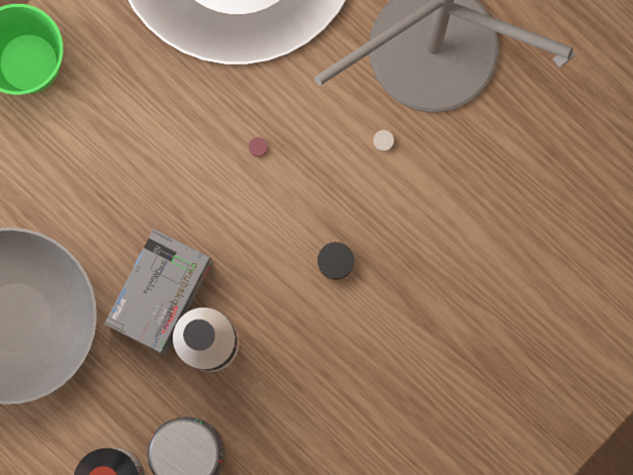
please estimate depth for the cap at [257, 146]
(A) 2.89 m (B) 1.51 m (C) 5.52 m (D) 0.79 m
(A)
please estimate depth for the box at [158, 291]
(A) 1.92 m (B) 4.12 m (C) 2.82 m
(C)
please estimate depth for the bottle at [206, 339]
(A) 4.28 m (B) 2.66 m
(B)
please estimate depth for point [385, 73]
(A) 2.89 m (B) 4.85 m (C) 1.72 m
(A)
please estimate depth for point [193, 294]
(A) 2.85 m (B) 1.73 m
(A)
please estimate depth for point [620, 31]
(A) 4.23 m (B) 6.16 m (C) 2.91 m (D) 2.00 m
(C)
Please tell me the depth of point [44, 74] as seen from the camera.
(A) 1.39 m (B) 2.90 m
(B)
